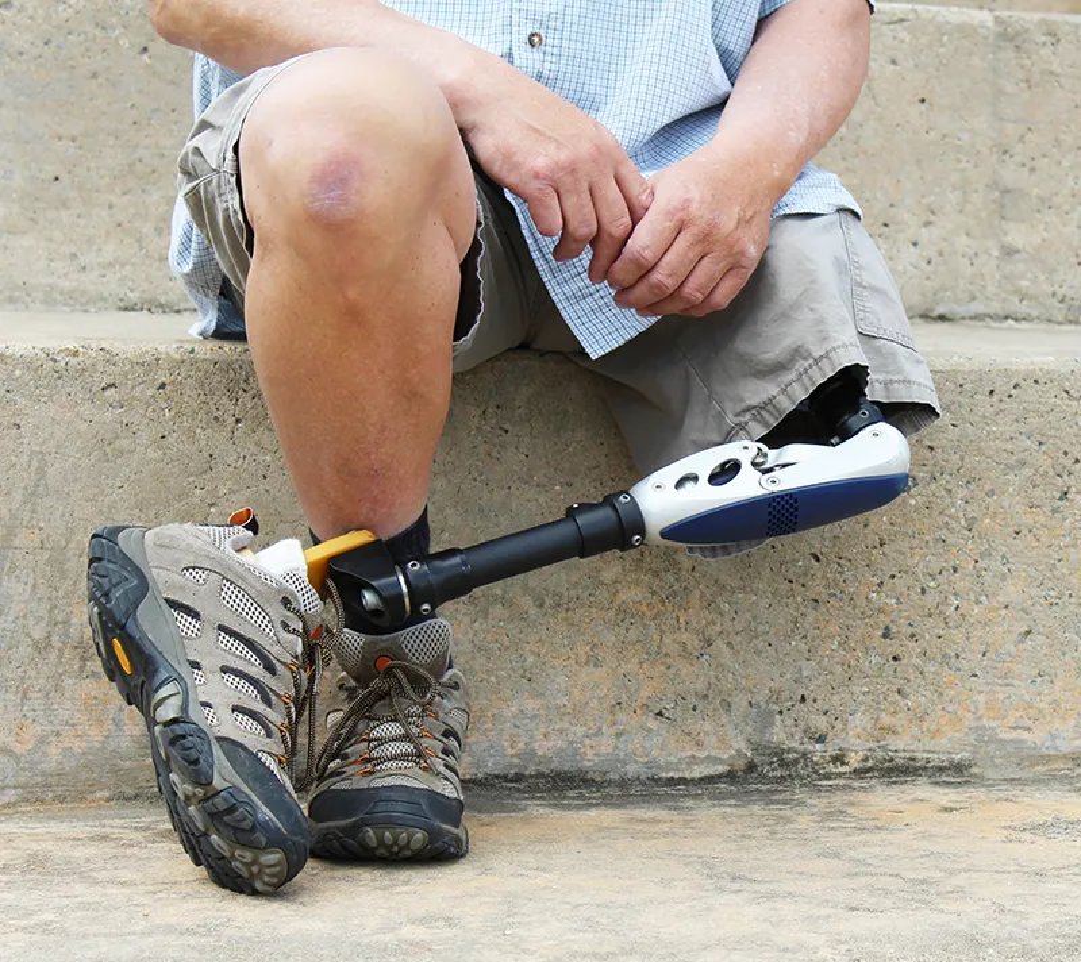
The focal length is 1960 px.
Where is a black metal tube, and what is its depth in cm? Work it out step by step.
Location: (524, 550)
Edges: (408, 588), (641, 515)
Size in pixels = sqrt((641 - 408)^2 + (588 - 515)^2) = 244 px
Actual size: about 19.6 cm
Distance from the camera = focal length * actual size / size in pixels = 1960 * 19.6 / 244 = 157.4 cm
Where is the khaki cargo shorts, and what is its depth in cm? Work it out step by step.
Location: (672, 358)
Edges: (185, 196), (931, 385)
Size in pixels = sqrt((931 - 185)^2 + (385 - 196)^2) = 770 px
Actual size: about 65.0 cm
Distance from the camera = focal length * actual size / size in pixels = 1960 * 65.0 / 770 = 165.5 cm
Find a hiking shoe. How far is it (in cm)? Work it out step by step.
Location: (212, 684)
Edges: (172, 524), (264, 892)
Size in pixels = sqrt((264 - 172)^2 + (892 - 524)^2) = 379 px
Actual size: about 26.9 cm
Distance from the camera = focal length * actual size / size in pixels = 1960 * 26.9 / 379 = 139.1 cm
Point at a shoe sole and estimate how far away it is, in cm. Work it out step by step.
Location: (181, 732)
Edges: (92, 538), (262, 892)
Size in pixels = sqrt((262 - 92)^2 + (892 - 538)^2) = 393 px
Actual size: about 27.0 cm
Distance from the camera = focal length * actual size / size in pixels = 1960 * 27.0 / 393 = 134.7 cm
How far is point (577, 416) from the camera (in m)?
1.815
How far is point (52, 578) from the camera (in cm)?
172.2
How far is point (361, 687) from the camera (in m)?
1.621
